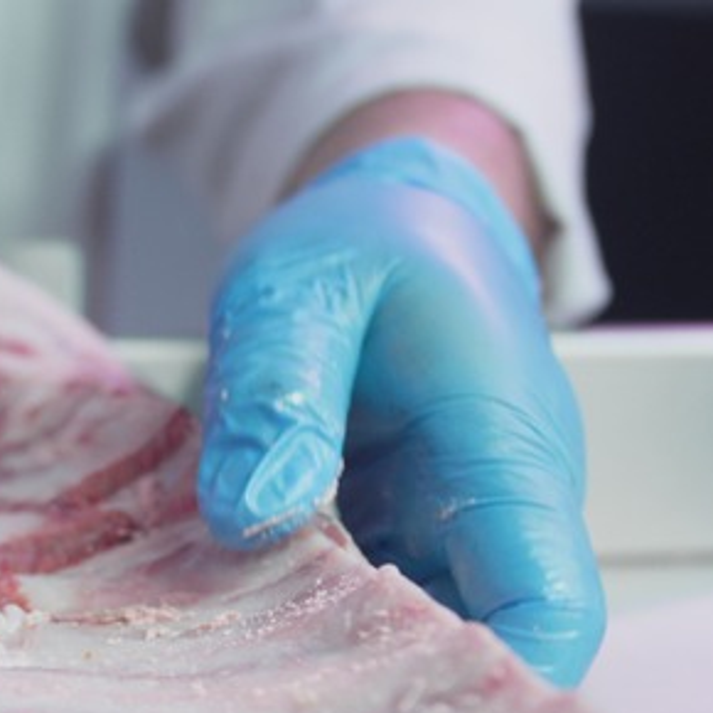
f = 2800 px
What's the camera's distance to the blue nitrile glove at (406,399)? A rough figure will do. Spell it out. thirty-four inches
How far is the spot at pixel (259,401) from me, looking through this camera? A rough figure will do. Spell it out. thirty-two inches
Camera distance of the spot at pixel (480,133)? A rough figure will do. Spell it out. forty-three inches
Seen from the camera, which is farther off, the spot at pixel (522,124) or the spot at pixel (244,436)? the spot at pixel (522,124)
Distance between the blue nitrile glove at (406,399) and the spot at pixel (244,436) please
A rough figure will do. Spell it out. three inches
